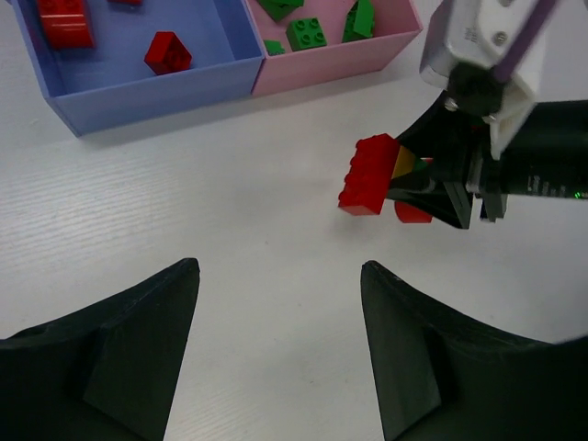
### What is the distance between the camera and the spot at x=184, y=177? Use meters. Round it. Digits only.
0.33

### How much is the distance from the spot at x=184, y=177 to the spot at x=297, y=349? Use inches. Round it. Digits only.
8

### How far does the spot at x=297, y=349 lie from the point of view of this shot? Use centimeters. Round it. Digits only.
34

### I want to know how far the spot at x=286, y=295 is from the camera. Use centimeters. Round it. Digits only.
34

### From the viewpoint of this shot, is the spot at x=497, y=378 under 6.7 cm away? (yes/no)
yes

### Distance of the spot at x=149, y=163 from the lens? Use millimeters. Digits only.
326

